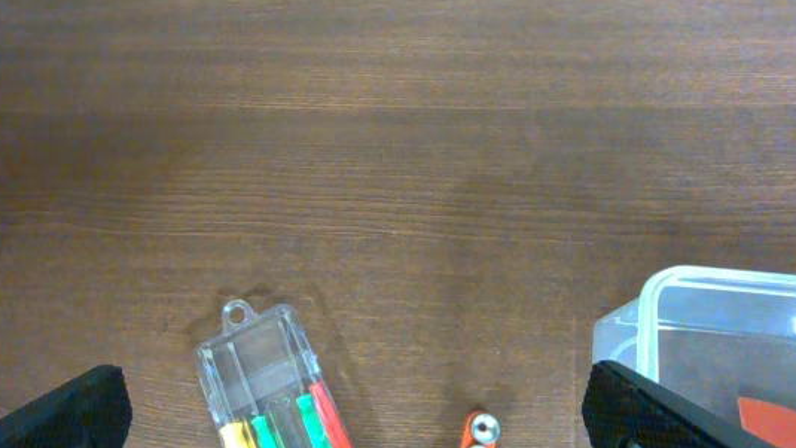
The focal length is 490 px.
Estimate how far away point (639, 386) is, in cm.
8.0
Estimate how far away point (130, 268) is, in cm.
35.3
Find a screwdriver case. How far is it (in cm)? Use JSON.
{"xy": [284, 438], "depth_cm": 29.7}
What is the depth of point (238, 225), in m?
0.356
